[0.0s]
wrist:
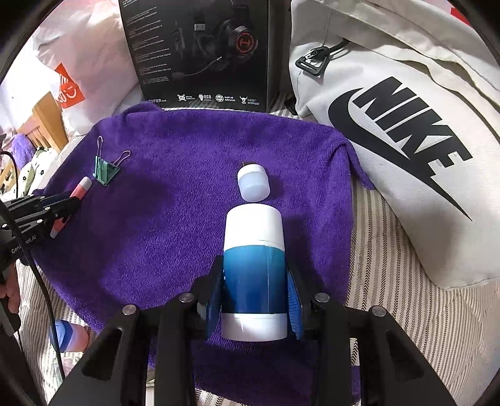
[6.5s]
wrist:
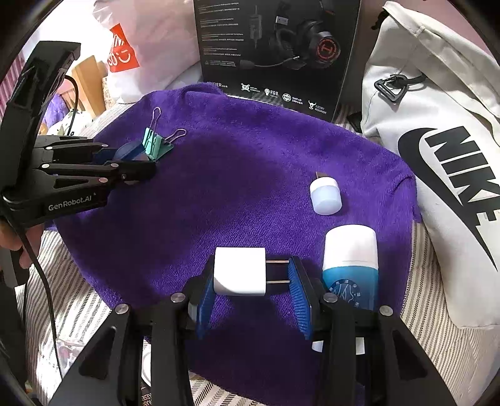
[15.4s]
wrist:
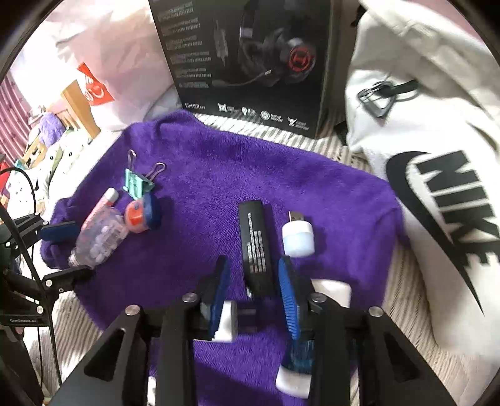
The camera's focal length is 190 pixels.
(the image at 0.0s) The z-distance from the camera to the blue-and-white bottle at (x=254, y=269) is 3.6 inches.
